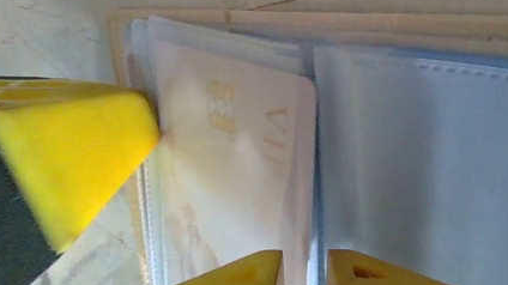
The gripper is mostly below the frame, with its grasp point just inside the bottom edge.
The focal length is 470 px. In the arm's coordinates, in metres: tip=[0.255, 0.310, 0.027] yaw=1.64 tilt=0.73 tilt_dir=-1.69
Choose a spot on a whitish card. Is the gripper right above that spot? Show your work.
Whitish card: pixel (230, 157)
Where the gripper would land: (346, 242)
Offset right in the image ≈ -0.033 m
Offset up in the image ≈ 0.011 m
Image right, in the arm's axes = (cos(yaw), sin(yaw)) = (cos(1.64), sin(1.64)) = (-0.069, 0.998)
Image up, in the arm's axes = (-sin(yaw), cos(yaw)) = (-0.998, -0.069)
Move = offset right · image right + offset up · image up = -0.033 · (-0.069, 0.998) + 0.011 · (-0.998, -0.069) = (-0.009, -0.034) m
Goal = tip + move = (0.255, 0.310) + (-0.009, -0.034) = (0.246, 0.276) m
Length of the move = √((-0.009)² + (-0.034)²) = 0.035 m
Lined up (within 0.02 m)? 0.035 ≥ 0.02, so no
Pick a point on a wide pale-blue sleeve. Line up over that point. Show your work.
Wide pale-blue sleeve: pixel (494, 193)
Where the gripper would land: (346, 242)
Offset right in the image ≈ 0.029 m
Offset up in the image ≈ 0.024 m
Image right, in the arm's axes = (cos(yaw), sin(yaw)) = (cos(1.64), sin(1.64)) = (-0.069, 0.998)
Image up, in the arm's axes = (-sin(yaw), cos(yaw)) = (-0.998, -0.069)
Move = offset right · image right + offset up · image up = 0.029 · (-0.069, 0.998) + 0.024 · (-0.998, -0.069) = (-0.026, 0.027) m
Goal = tip + move = (0.255, 0.310) + (-0.026, 0.027) = (0.229, 0.337) m
Length of the move = √((-0.026)² + 0.027²) = 0.037 m
Lined up already (within 0.02 m)? 0.037 ≥ 0.02, so no
